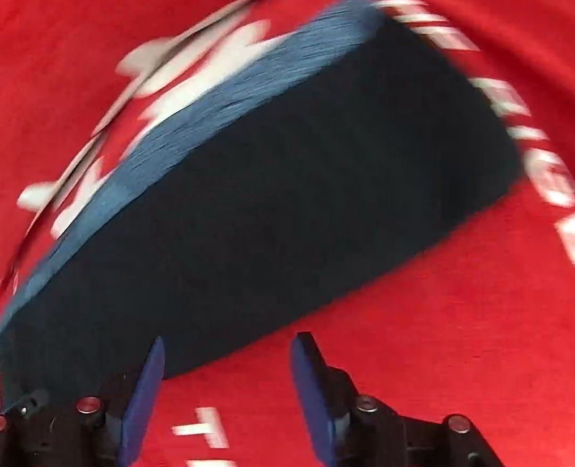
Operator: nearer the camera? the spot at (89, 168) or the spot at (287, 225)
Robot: the spot at (287, 225)
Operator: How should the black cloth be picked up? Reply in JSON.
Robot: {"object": "black cloth", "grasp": "pinch an edge", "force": "gentle", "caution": "avoid catching the red fabric underneath"}
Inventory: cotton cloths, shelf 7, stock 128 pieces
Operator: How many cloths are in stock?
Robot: 128 pieces
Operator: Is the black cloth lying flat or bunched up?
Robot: The black cloth is lying mostly flat.
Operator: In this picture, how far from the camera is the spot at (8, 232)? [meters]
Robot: 0.302 m
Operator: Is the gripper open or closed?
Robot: The gripper is open, with its two fingers apart.
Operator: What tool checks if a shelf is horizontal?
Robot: A spirit level
